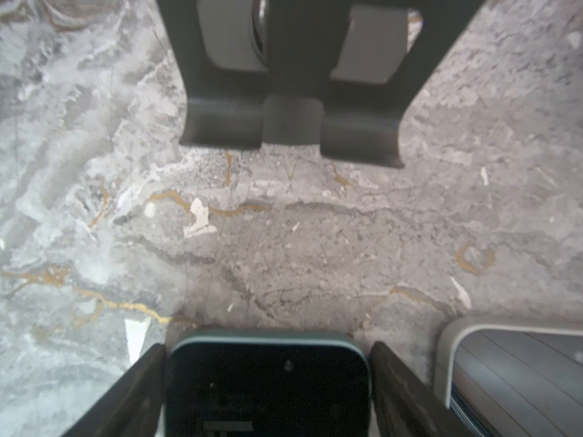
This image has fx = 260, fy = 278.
### How far away does the spot at (157, 104) sit from the point where this was shot in meters?
0.092

### How far off is the spot at (365, 376) from whoever took this picture in meters?
0.092

### If you measured straight from the spot at (133, 314) to the spot at (157, 104) with a ruler, what would you get in meters?
0.076

### Determine whether the spot at (465, 242) is positioned at a distance of less than 0.05 meters from the camera. Yes or no?
no

